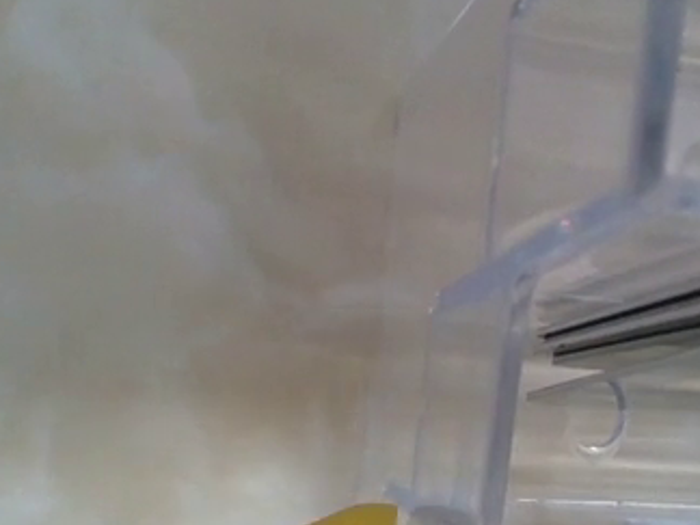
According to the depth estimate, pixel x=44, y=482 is thirteen centimetres from the camera.
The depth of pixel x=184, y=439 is thirteen centimetres.
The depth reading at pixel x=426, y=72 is thirteen centimetres.
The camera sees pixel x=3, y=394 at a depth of thirteen centimetres.
